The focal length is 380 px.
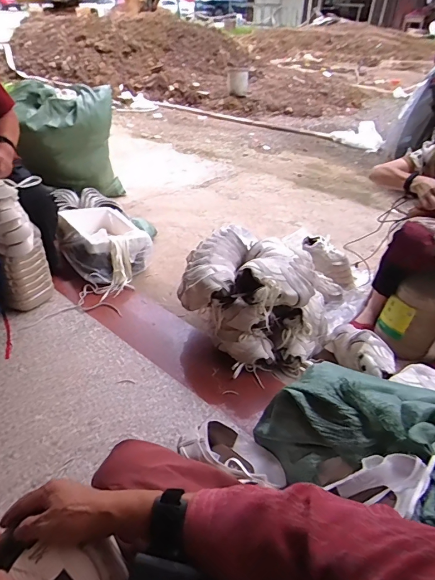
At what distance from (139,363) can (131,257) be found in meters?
0.52

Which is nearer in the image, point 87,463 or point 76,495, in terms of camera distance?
point 76,495

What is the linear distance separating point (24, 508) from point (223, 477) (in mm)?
294

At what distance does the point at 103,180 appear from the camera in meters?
2.23

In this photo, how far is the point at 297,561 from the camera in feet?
1.10

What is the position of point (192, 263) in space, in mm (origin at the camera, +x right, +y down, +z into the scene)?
(-82, -86, 1223)

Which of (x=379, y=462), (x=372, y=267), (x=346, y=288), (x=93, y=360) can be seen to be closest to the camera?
(x=379, y=462)

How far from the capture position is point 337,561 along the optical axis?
0.30 m

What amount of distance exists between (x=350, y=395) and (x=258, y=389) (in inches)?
14.99

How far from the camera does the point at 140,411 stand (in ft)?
3.44

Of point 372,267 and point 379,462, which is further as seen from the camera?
point 372,267

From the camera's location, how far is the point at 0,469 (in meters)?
0.90

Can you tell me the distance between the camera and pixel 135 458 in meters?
0.52

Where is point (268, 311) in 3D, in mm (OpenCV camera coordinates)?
(148, 64, 1106)

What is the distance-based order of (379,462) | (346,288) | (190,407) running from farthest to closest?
(346,288)
(190,407)
(379,462)

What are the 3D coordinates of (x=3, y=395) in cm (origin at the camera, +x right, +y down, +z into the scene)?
(-61.9, 30.4, 106.0)

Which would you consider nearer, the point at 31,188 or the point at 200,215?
the point at 31,188

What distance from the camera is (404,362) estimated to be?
1.35 metres

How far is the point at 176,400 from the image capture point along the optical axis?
1094 mm

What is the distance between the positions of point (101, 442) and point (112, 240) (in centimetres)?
80.0

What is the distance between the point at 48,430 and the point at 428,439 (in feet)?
3.00

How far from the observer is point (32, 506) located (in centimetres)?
41.5

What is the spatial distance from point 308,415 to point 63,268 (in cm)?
114.2
